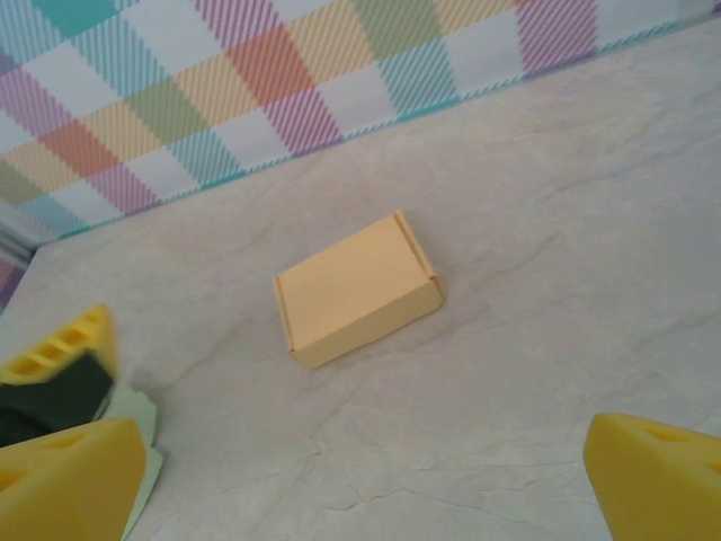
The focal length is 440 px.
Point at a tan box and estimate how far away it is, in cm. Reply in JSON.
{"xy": [366, 286], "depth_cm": 41.9}
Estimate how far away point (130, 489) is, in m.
0.09
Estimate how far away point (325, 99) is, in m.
0.62
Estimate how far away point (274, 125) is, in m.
0.65
